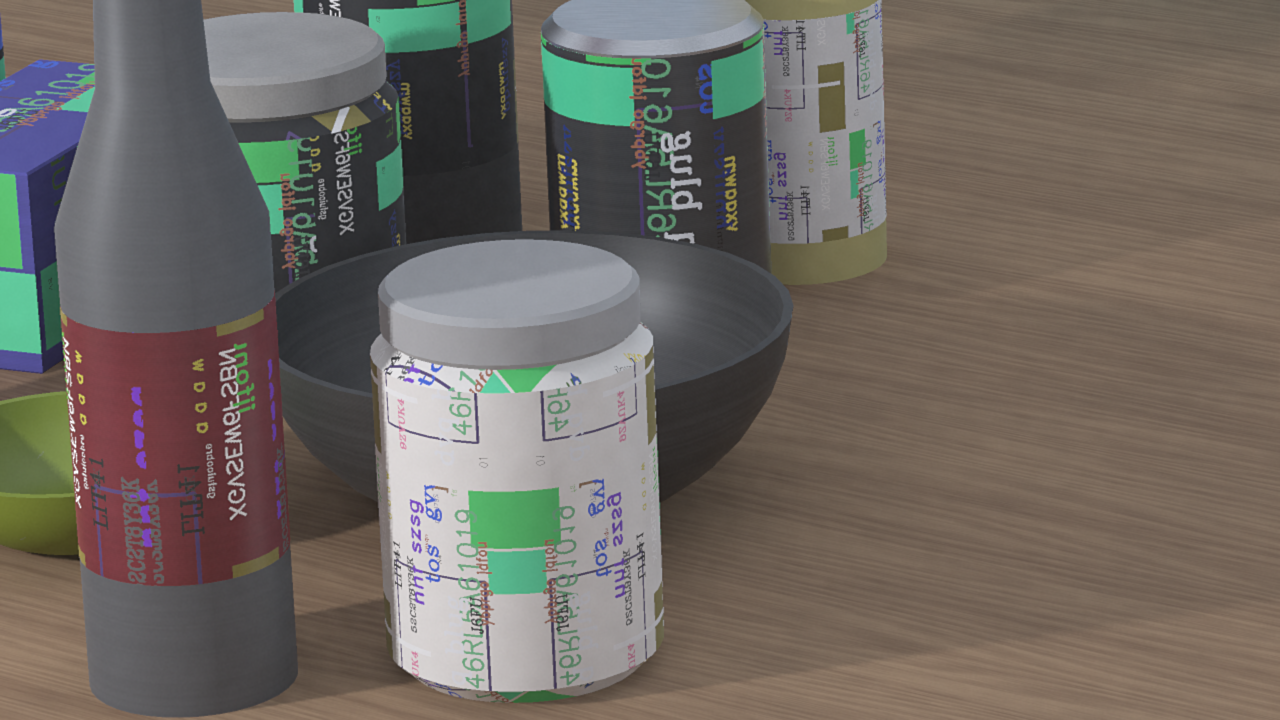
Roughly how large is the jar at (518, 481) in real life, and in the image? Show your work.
Physical size ≈ 13.3 cm
Edge pixels: (505, 240), (531, 701)
Size in the image = √((531 - 505)² + (701 - 240)²) = 462 px
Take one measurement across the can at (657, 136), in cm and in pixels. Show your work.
Physical size ≈ 7.3 cm
Edge pixels: (546, 140), (766, 134)
Size in the image = √((766 - 546)² + (140 - 134)²) = 220 px
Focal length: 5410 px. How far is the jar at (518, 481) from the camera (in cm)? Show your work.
Distance = focal length · physical size / size in the image = 5410 · 13.3 / 462 = 155.7 cm
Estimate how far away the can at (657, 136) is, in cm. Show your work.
Distance = focal length · physical size / size in the image = 5410 · 7.3 / 220 = 179.5 cm
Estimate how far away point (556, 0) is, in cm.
222.3
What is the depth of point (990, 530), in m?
1.64
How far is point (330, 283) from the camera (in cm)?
171.3
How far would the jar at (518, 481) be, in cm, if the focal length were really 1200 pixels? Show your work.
Distance = focal length · physical size / size in the image = 1200 · 13.3 / 462 = 34.5 cm
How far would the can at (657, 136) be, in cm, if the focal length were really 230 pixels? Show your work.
Distance = focal length · physical size / size in the image = 230 · 7.3 / 220 = 7.6 cm
